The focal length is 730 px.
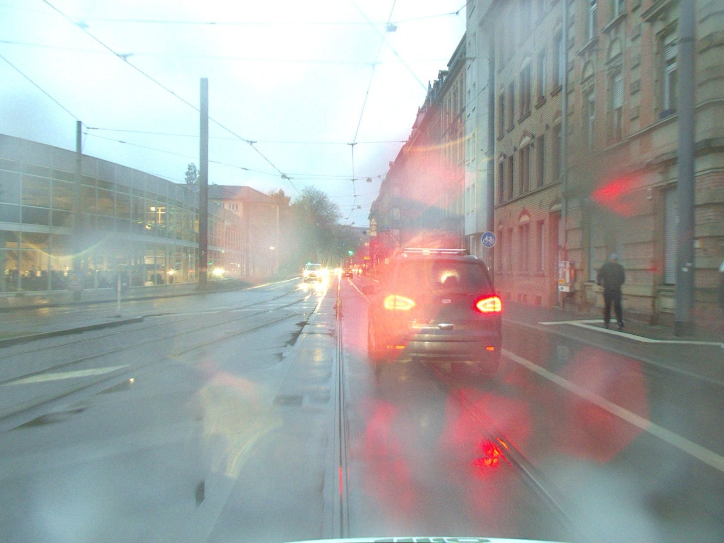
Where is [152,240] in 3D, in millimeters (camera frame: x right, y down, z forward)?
(-13672, -1962, 48333)

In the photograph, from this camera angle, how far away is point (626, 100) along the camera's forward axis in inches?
813

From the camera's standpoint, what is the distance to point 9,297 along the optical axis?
3480cm

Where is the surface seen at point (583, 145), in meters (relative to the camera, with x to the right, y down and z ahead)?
(7.49, -4.05, 24.34)

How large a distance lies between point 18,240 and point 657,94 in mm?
30618

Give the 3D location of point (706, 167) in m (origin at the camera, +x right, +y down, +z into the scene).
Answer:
(7.66, -2.22, 15.93)

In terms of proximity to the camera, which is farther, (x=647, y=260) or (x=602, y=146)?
(x=602, y=146)

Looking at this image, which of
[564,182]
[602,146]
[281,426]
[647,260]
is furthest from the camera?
[564,182]

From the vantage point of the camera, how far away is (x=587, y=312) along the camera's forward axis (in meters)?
22.9

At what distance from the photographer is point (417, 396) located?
9463 millimetres

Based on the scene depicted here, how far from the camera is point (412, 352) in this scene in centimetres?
952

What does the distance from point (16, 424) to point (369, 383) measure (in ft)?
13.4

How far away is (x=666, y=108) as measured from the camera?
1785 centimetres

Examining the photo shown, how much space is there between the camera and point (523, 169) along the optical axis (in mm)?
33038

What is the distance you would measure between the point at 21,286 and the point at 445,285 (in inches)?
1223

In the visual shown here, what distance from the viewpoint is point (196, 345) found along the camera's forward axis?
14.2 m

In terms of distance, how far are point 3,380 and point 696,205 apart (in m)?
13.7

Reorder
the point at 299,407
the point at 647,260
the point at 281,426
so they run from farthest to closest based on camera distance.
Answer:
the point at 647,260 → the point at 299,407 → the point at 281,426

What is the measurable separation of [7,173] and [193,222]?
23091 mm

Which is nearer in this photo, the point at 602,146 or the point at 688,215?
the point at 688,215

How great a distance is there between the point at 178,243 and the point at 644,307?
134 feet

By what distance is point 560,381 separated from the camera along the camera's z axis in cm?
958

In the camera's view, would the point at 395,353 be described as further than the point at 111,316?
No
